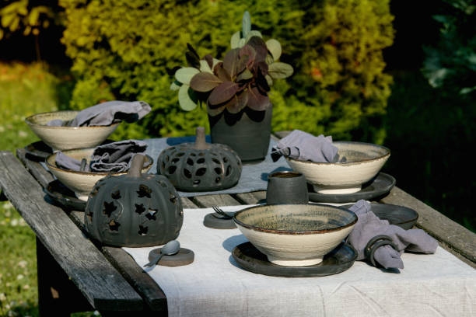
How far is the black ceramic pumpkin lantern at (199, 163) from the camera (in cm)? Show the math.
Edge pixels: (156, 162), (241, 162)
Physical size ≈ 14.9 cm
Apparent size = 241 - 156 = 85 px
Focal length ≈ 1450 px
Distance from the camera = focal length · physical size / apparent size = 1450 · 14.9 / 85 = 254.2 cm
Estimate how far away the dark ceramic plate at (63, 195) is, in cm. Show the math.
Edge pixels: (47, 183), (83, 211)
Physical size ≈ 7.6 cm
Apparent size = √((83 - 47)² + (211 - 183)²) = 46 px
Distance from the camera = focal length · physical size / apparent size = 1450 · 7.6 / 46 = 239.6 cm
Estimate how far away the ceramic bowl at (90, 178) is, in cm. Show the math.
Edge pixels: (74, 194), (150, 158)
Physical size ≈ 13.9 cm
Apparent size = √((150 - 74)² + (194 - 158)²) = 84 px
Distance from the camera = focal length · physical size / apparent size = 1450 · 13.9 / 84 = 239.9 cm
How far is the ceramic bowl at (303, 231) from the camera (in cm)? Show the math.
Edge pixels: (233, 220), (357, 217)
Physical size ≈ 17.9 cm
Apparent size = √((357 - 233)² + (220 - 217)²) = 124 px
Distance from the camera = focal length · physical size / apparent size = 1450 · 17.9 / 124 = 209.3 cm
